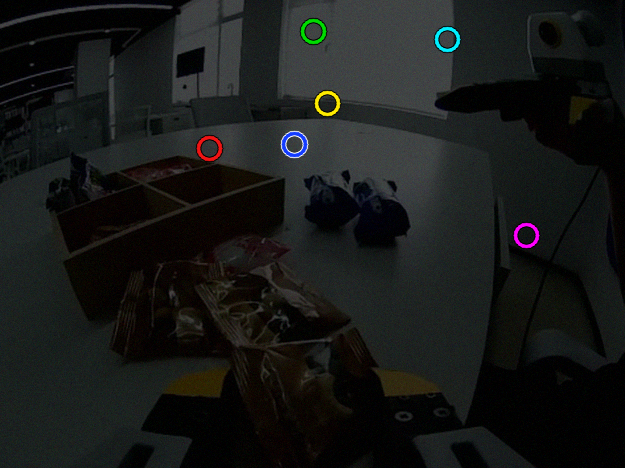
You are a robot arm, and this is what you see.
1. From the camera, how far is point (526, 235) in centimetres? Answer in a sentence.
Looking through the camera, point (526, 235) is about 176.3 cm away.
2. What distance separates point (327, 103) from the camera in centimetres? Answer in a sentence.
The camera depth at point (327, 103) is 244.0 cm.
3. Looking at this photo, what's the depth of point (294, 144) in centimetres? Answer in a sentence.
In this image, the depth of point (294, 144) is roughly 72.6 cm.
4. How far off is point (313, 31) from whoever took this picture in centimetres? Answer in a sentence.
Measured from the camera, point (313, 31) is 222.1 cm away.
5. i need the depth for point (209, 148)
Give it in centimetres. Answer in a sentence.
The camera is separated from point (209, 148) by 63.9 cm.
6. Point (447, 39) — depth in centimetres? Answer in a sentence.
The distance from the camera to point (447, 39) comes out to 162.5 cm.
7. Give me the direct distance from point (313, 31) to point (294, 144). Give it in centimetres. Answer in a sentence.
Taking depth into account, point (313, 31) and point (294, 144) are 232.4 cm apart.
